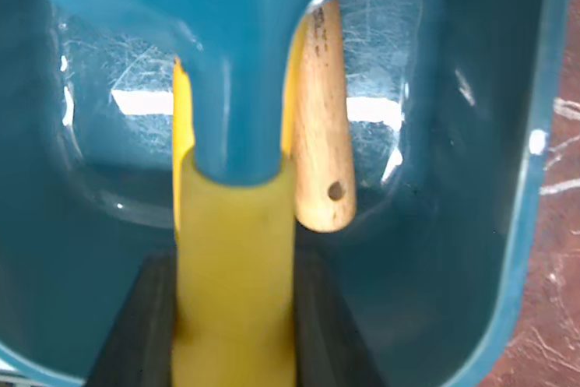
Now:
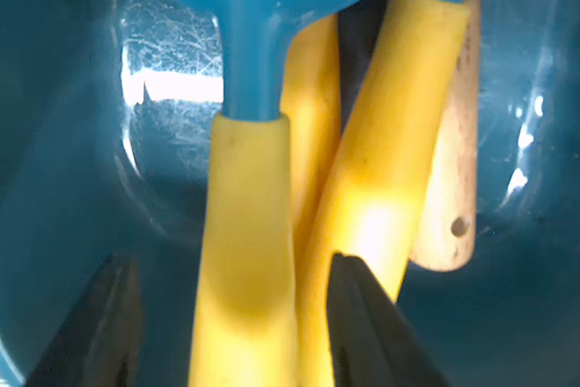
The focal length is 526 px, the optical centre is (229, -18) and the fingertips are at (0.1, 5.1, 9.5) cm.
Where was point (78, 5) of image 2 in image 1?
[20, 14]
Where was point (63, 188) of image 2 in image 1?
[11, 170]
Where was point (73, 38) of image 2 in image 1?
[16, 42]
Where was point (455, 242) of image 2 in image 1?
[333, 205]
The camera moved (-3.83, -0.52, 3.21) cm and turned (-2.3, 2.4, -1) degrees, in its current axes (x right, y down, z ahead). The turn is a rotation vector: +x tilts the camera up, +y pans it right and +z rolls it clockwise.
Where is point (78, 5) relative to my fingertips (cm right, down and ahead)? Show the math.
In image 1: (20, 14)
Lens distortion: small
Corrected for the turn = (20, 14) rotated by (2.3, -2.4, 1) degrees = (-6, -11)
Shift in x = -6 - 78 = -84 px
Pixels from centre = -6 - 229 = -235 px
Depth = (focal length * move right - pixels from centre * move ahead) / shift = (526 * (-3.83) - (-235) * 3.21) / (-84) = (-2014.58 - (-754.35)) / (-84) = -1260.23 / (-84) = 15.0 cm
Right of the camera = (x - centre x) * depth / focal length = (78 - 229) * 15.0 / 526 = -4.3 cm
Down from the camera = (y - centre y) * depth / focal length = (5 - (-18)) * 15.0 / 526 = 0.7 cm
From the fingertips = (right, down, depth) - fingertips = (-4.3, 0.7, 15.0) - (0.1, 5.1, 9.5) = (-4.4, -4.4, 5.5) cm
Is that point where the fingertips would close? no
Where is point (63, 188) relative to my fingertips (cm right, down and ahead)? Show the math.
In image 1: (11, 170)
Lens distortion: small
Corrected for the turn = (11, 170) rotated by (2.3, -2.4, 1) degrees = (-15, 146)
Shift in x = -15 - 63 = -78 px
Pixels from centre = -15 - 229 = -244 px
Depth = (focal length * move right - pixels from centre * move ahead) / shift = (526 * (-3.83) - (-244) * 3.21) / (-78) = (-2014.58 - (-783.24)) / (-78) = -1231.34 / (-78) = 15.8 cm
Right of the camera: about -5.0 cm
Down from the camera: about 5.8 cm
From the fingertips = (right, down, depth) - fingertips = (-5.0, 5.8, 15.8) - (0.1, 5.1, 9.5) = (-5.1, 0.7, 6.3) cm
Is that point where the fingertips would close? no
